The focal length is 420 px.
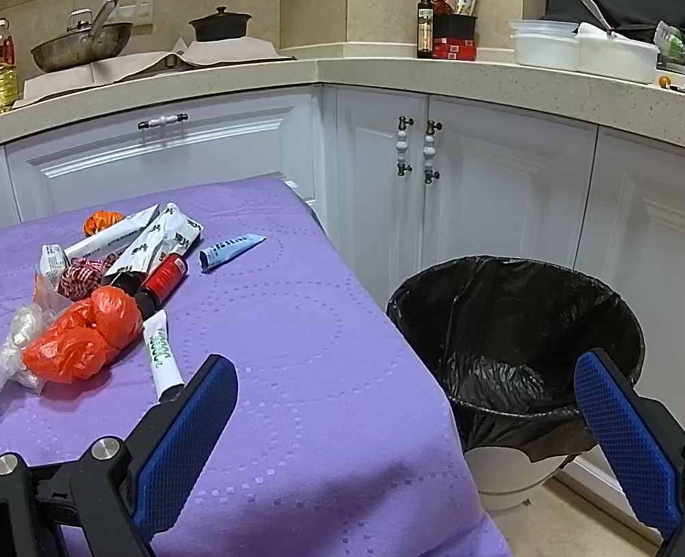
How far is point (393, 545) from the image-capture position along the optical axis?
7.81 inches

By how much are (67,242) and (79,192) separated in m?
0.450

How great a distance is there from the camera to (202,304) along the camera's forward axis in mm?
325

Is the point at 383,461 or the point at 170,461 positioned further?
the point at 383,461

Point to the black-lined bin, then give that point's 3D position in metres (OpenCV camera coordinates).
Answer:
(515, 337), at (0.225, 0.081, 0.514)

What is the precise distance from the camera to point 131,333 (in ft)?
0.897

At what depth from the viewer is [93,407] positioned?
0.226m

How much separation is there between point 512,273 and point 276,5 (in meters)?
1.392

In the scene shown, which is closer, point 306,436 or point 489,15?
point 306,436

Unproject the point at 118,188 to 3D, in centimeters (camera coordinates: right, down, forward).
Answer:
(-52.1, -19.0, 84.9)

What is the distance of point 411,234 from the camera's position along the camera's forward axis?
2.872 feet

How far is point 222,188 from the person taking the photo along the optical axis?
1.894ft

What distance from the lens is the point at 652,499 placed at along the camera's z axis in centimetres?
5.7

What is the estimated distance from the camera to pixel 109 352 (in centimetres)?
25.5

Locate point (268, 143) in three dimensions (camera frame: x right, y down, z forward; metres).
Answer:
(-0.193, -0.333, 1.003)

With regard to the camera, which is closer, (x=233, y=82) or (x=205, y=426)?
(x=205, y=426)

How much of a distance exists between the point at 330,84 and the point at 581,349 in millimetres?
840

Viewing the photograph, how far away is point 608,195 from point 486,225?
24.2cm
